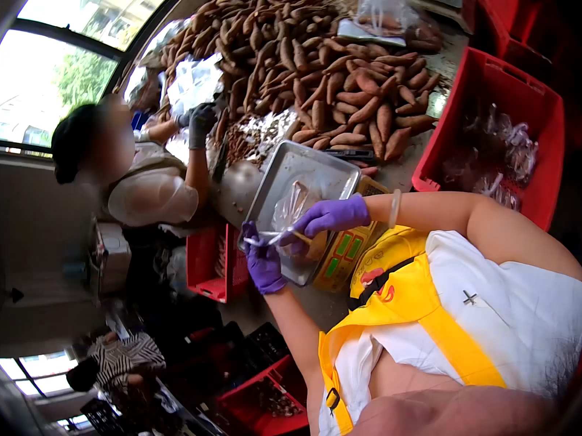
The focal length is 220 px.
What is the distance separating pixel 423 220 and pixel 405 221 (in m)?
0.033

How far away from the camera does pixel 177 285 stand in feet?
5.700

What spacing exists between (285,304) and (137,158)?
0.651 metres

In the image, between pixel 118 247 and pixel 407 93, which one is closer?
pixel 407 93

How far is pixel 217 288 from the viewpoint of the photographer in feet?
5.562

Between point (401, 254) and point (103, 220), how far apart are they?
6.985ft

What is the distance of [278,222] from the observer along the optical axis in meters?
0.489

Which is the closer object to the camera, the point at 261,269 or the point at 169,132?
the point at 261,269

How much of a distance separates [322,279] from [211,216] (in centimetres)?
142.8

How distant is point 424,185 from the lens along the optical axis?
0.496m

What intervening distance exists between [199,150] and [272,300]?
20.03 inches

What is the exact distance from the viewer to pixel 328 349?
0.819ft

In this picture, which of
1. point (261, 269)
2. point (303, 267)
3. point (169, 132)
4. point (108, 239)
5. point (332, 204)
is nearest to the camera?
point (332, 204)

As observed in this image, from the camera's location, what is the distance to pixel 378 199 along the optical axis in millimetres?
349

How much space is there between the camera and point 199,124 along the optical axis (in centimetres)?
63.0

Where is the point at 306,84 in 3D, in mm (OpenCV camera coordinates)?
(50, -430, 630)

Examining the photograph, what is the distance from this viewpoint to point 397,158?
22.67 inches

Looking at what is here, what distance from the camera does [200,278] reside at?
1.781 metres

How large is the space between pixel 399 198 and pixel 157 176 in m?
0.631

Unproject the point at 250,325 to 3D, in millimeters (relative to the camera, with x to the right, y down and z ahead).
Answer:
(-393, 1037, 1949)

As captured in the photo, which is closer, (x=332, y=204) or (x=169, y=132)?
(x=332, y=204)

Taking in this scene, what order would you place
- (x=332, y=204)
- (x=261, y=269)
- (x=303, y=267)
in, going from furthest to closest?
(x=303, y=267)
(x=261, y=269)
(x=332, y=204)

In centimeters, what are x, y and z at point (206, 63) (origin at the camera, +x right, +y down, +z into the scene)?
(-35.3, -65.1, 72.8)
